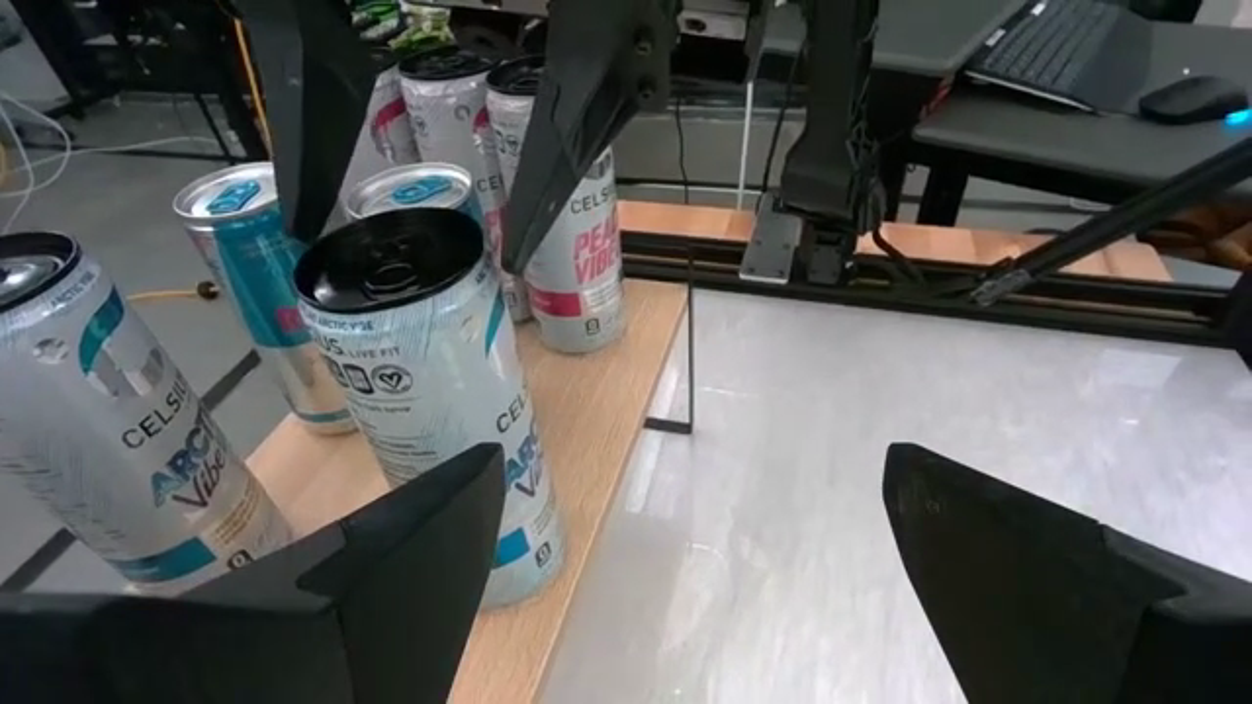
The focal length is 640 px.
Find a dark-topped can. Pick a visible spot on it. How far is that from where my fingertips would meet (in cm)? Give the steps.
Where the fingertips would meet: at (690, 468), depth ≈ 11.0 cm
Dark-topped can: at (421, 372), depth ≈ 17.4 cm
Ahead = object depth − fingertip depth = 17.4 − 11.0 = 6.4 cm
Right of the fingertips ≈ -6.8 cm
Down from the fingertips ≈ -1.5 cm
Straight-line distance = √(ahead² + right² + down²) = √(6.4² + (-6.8)² + (-1.5)²) = 9.5 cm
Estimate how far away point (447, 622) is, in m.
0.08
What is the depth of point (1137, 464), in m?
0.47
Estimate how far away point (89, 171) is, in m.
3.00
